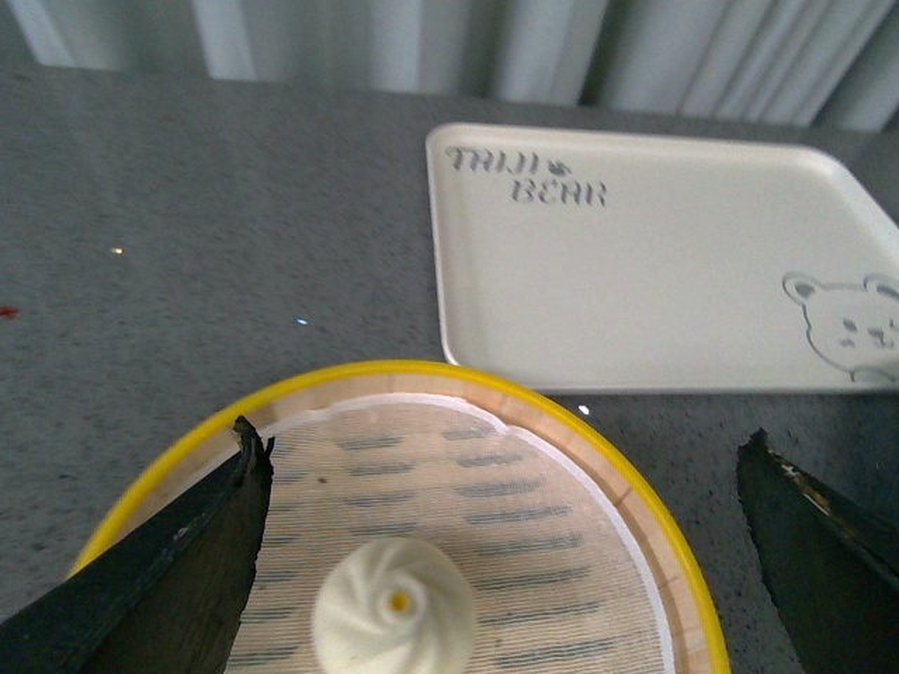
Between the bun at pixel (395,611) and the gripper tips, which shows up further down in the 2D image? The bun at pixel (395,611)
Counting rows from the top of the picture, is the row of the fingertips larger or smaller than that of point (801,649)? Smaller
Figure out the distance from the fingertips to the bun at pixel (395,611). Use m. 0.116 m
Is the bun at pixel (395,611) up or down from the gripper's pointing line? Down
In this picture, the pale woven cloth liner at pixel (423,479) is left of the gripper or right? Left
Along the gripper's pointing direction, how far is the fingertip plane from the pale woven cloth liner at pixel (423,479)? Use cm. 11.2 cm
